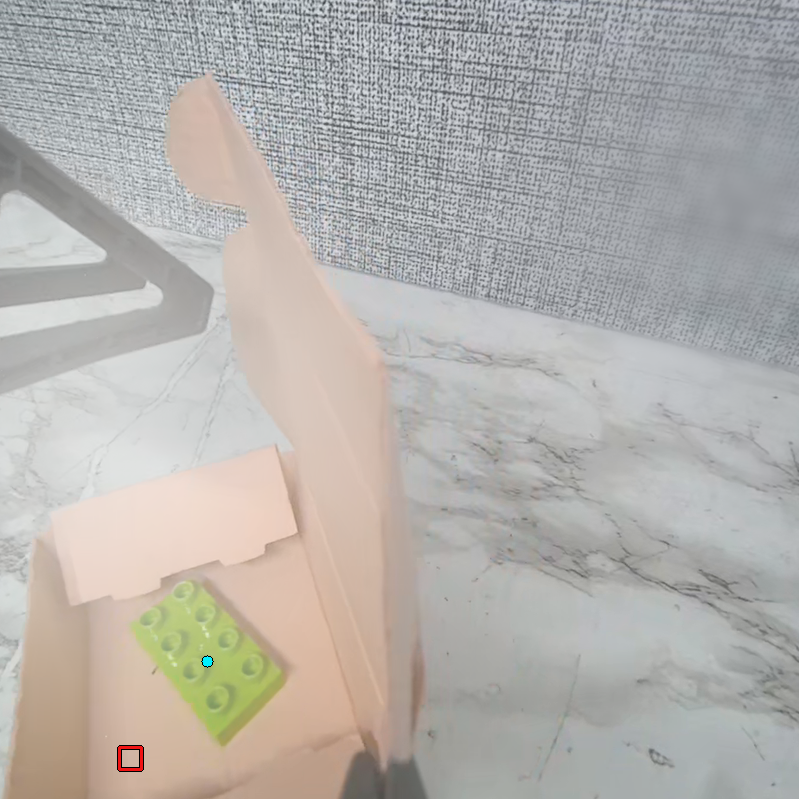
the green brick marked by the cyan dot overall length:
2.4 in.
